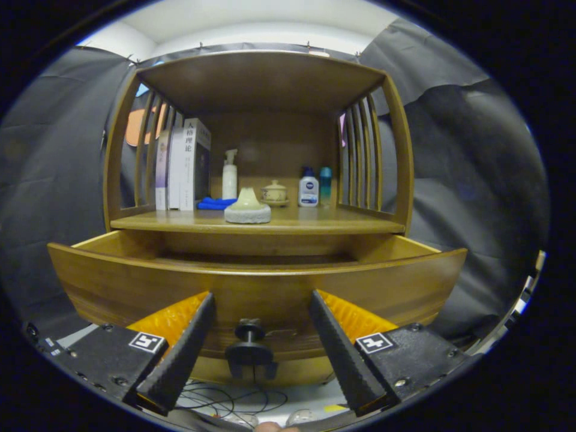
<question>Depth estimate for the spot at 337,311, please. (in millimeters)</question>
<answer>around 114 mm</answer>
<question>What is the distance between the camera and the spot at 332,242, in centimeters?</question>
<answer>around 47.7 cm</answer>
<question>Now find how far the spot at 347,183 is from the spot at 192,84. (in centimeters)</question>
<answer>around 55.4 cm</answer>
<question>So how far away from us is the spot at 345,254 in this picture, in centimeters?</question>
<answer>around 48.4 cm</answer>
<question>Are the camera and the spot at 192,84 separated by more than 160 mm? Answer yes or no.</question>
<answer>yes</answer>
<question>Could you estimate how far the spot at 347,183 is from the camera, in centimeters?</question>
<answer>around 58.4 cm</answer>
